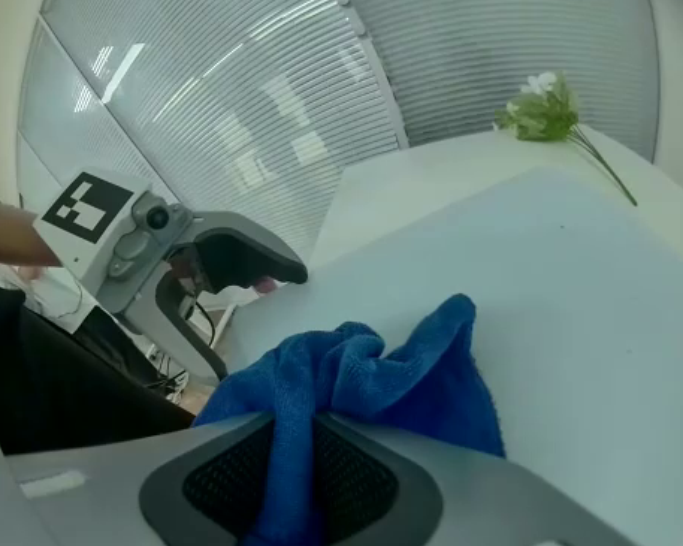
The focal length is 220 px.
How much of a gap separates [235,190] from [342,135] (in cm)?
55.0

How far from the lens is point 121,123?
0.699 meters

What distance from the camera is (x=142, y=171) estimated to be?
884 mm

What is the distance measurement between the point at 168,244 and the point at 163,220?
0.019m

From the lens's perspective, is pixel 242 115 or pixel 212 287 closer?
pixel 212 287

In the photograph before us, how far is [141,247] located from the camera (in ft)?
0.396

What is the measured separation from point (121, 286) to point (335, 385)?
0.520 feet

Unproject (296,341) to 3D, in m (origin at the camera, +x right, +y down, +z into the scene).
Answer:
(-0.023, 0.036, 0.113)

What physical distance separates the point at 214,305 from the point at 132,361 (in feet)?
2.740

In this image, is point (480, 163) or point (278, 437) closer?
point (278, 437)

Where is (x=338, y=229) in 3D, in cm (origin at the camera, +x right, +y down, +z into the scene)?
(-0.4, -6.6, 34.1)

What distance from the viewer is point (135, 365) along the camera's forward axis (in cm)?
104.9

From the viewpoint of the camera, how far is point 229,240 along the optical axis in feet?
0.556

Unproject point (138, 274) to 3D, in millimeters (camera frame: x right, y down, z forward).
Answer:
(-142, -3, 121)

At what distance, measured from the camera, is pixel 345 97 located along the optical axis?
0.658m

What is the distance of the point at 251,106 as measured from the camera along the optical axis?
0.698m

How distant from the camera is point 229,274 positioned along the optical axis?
0.202 m

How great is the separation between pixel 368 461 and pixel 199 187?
4.105 ft

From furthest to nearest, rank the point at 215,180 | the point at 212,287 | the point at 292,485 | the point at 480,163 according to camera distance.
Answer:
1. the point at 215,180
2. the point at 480,163
3. the point at 212,287
4. the point at 292,485

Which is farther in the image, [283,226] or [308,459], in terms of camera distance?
[283,226]

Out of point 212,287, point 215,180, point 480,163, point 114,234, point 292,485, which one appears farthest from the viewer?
point 215,180

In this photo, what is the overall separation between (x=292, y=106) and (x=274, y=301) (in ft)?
2.605

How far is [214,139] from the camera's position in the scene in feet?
2.602
